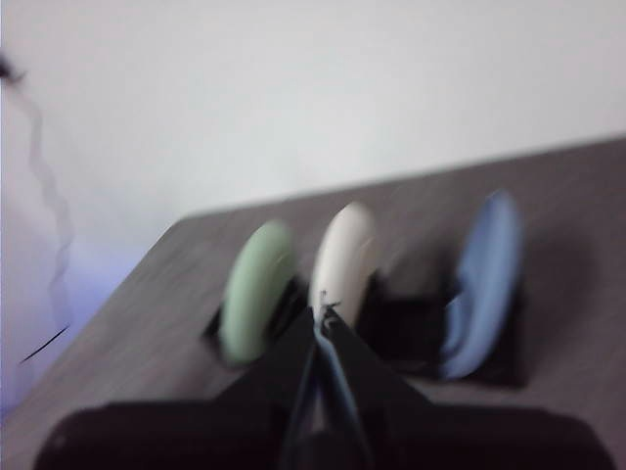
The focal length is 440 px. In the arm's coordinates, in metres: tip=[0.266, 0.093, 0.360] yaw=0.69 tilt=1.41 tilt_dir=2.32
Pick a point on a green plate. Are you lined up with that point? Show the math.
Green plate: pixel (256, 288)
Spot straight below the gripper: below the picture
Offset right in the picture ≈ -0.160 m
Offset up in the picture ≈ 0.324 m
Picture right, in the arm's axes = (cos(yaw), sin(yaw)) = (cos(0.69), sin(0.69)) = (0.771, 0.637)
Picture up, in the arm's axes = (-sin(yaw), cos(yaw)) = (-0.637, 0.771)
Move = offset right * picture right + offset up * picture up = -0.160 * (0.771, 0.637) + 0.324 * (-0.637, 0.771) = (-0.330, 0.148) m
Goal = tip + move = (0.266, 0.093) + (-0.330, 0.148) = (-0.064, 0.241) m
Length of the move = sqrt((-0.330)^2 + 0.148^2) = 0.362 m
Lined up (within 0.02 m)? 0.362 >= 0.02, so no
